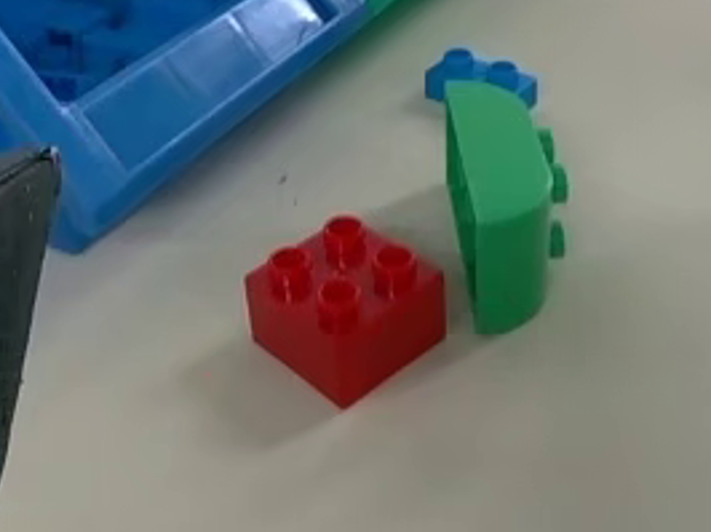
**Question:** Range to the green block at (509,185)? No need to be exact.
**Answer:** Its depth is about 9 inches.

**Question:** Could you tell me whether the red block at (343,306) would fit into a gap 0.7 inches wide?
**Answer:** No.

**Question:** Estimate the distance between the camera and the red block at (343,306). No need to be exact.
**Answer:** It's 8 inches away.

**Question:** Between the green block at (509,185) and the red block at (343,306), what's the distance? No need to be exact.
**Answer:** 2 inches or so.

